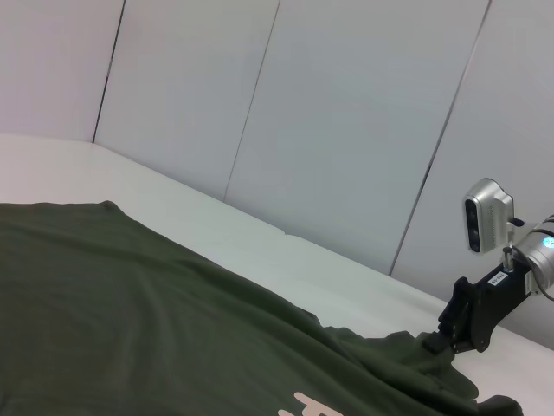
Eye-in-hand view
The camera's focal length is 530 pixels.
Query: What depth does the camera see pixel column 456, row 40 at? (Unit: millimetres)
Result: 884 millimetres.
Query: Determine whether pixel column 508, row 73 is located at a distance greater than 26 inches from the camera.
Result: Yes.
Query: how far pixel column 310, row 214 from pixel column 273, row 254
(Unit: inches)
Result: 8.2 inches.
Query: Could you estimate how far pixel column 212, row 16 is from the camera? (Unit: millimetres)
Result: 1104 millimetres.
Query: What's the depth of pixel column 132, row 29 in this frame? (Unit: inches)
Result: 47.0 inches.
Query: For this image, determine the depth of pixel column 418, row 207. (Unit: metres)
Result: 0.927 metres.
